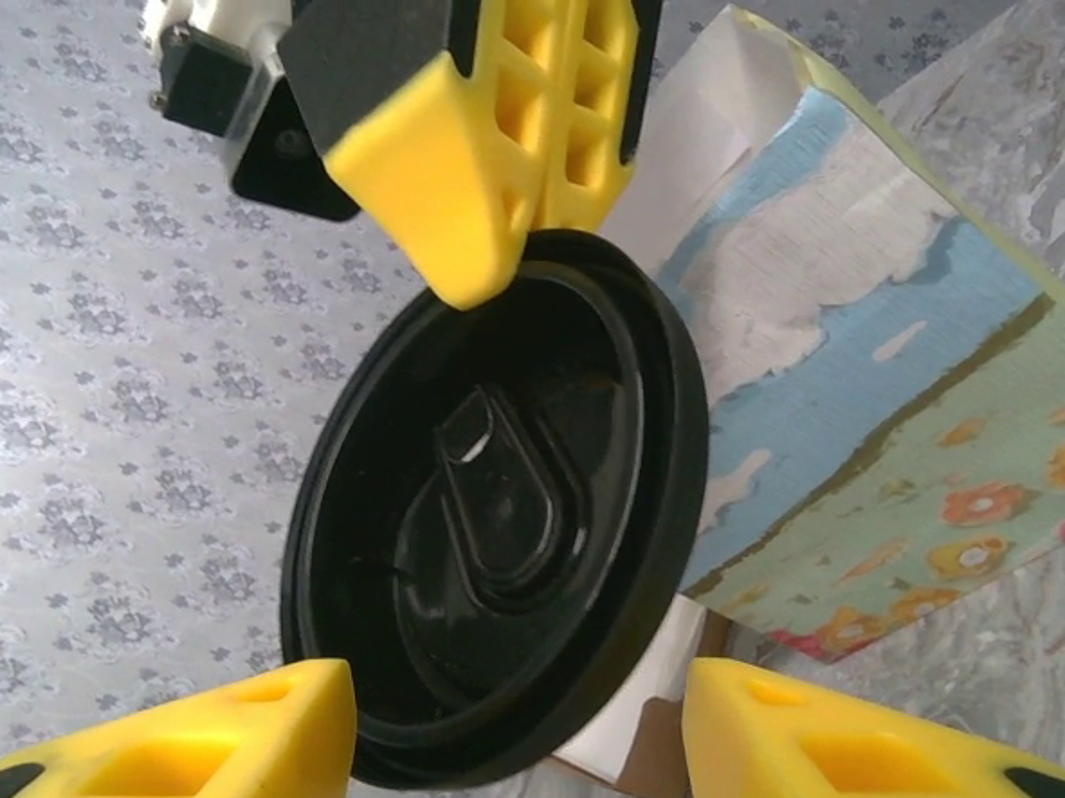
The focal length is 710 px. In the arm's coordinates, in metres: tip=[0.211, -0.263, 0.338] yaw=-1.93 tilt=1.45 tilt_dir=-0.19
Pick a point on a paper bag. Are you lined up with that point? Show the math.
Paper bag: pixel (885, 346)
Going straight down, the gripper lands at: (517, 699)
Gap right in the picture: about 0.036 m
Gap up in the picture: about 0.173 m
Picture right, in the arm's axes = (cos(yaw), sin(yaw)) = (cos(-1.93), sin(-1.93)) = (-0.352, -0.936)
Picture up, in the arm's axes = (-sin(yaw), cos(yaw)) = (0.936, -0.352)
Move = gap right * picture right + gap up * picture up = 0.036 * (-0.352, -0.936) + 0.173 * (0.936, -0.352) = (0.149, -0.095) m
Goal = tip + move = (0.211, -0.263) + (0.149, -0.095) = (0.360, -0.358) m
Distance to move = sqrt(0.149^2 + (-0.095)^2) = 0.177 m
Lined up (within 0.02 m)? 0.177 >= 0.02, so no
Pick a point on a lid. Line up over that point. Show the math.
Lid: pixel (501, 503)
Going straight down, the gripper lands at: (517, 699)
Gap right in the picture: about -0.001 m
Gap up in the picture: about 0.037 m
Picture right, in the arm's axes = (cos(yaw), sin(yaw)) = (cos(-1.93), sin(-1.93)) = (-0.352, -0.936)
Picture up, in the arm's axes = (-sin(yaw), cos(yaw)) = (0.936, -0.352)
Move = gap right * picture right + gap up * picture up = -0.001 * (-0.352, -0.936) + 0.037 * (0.936, -0.352) = (0.035, -0.012) m
Goal = tip + move = (0.211, -0.263) + (0.035, -0.012) = (0.246, -0.275) m
Distance to move = sqrt(0.035^2 + (-0.012)^2) = 0.037 m
Lined up before moving (within 0.02 m)? 0.037 >= 0.02, so no
